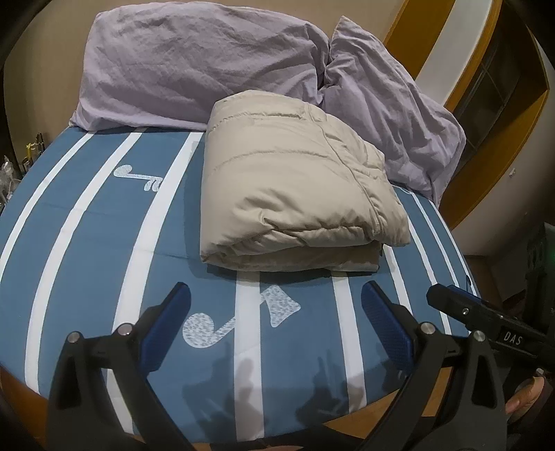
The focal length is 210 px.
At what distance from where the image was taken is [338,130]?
292mm

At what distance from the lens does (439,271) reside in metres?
0.40

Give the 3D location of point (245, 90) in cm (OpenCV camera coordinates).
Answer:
(-6.2, -27.7, 36.5)

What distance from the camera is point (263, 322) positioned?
8.10 inches

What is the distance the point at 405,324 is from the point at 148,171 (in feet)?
1.15

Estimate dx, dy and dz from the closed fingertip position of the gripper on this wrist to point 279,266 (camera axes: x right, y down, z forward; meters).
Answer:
(0.004, 0.009, 0.103)

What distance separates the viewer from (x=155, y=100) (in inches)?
12.87

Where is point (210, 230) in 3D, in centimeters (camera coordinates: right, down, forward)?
(-6.1, 0.3, 19.3)

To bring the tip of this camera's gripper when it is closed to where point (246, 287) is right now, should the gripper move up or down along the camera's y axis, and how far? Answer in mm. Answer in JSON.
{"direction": "down", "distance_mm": 30}

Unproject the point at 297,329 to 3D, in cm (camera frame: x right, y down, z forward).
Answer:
(2.3, 11.1, 21.4)

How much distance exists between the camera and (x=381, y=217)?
0.751 feet

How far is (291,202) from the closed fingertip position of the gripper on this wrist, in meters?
0.08

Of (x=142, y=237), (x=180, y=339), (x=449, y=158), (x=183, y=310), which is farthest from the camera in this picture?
(x=449, y=158)

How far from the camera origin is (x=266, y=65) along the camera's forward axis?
34.2 centimetres

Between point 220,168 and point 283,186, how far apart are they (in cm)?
7.4

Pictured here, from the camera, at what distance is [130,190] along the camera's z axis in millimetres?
243

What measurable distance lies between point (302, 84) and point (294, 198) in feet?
1.25

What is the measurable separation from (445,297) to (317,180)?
15.4 cm

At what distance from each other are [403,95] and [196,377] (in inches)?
26.11

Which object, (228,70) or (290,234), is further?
(228,70)

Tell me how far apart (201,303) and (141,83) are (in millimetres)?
424

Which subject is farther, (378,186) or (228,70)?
(228,70)

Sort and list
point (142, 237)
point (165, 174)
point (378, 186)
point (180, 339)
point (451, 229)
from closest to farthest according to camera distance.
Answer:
point (180, 339), point (142, 237), point (378, 186), point (165, 174), point (451, 229)

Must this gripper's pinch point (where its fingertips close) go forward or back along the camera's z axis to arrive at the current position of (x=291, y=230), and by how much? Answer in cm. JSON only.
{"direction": "forward", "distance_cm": 6.0}

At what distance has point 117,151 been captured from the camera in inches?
11.13

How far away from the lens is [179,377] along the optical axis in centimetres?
13.9
